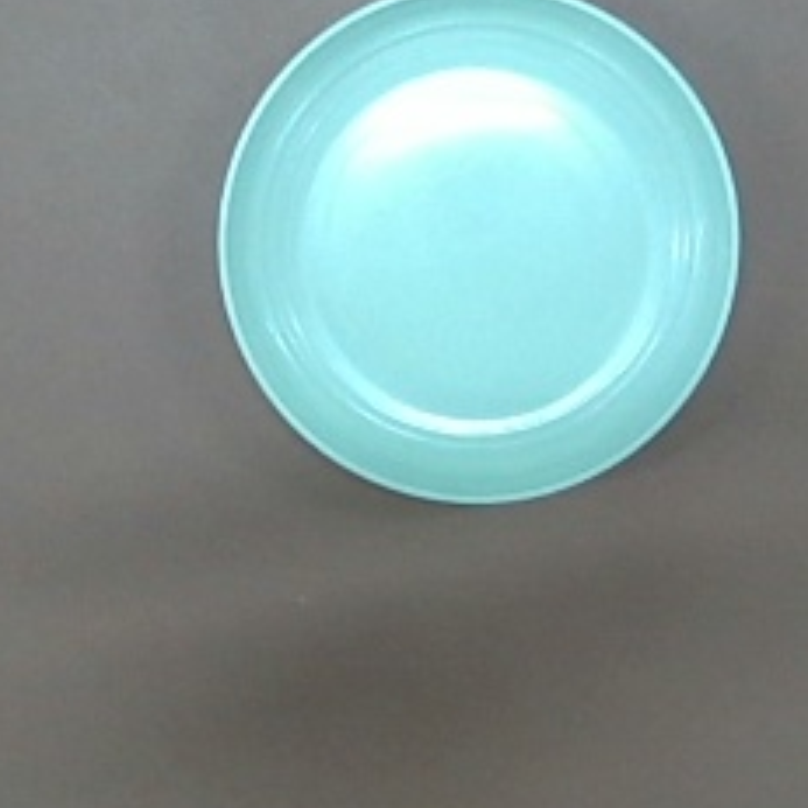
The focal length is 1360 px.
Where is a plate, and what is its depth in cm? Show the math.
Pixel: (477, 239)
Opposite edges: (218, 241), (736, 241)
Span in the image = 736 − 218 = 518 px
Actual span ≈ 19.5 cm
Distance from the camera = focal length × actual span ÷ span in the image = 1360 × 19.5 ÷ 518 = 51.2 cm
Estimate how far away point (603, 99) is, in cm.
51.7
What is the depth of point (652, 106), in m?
0.511
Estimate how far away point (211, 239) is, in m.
0.534
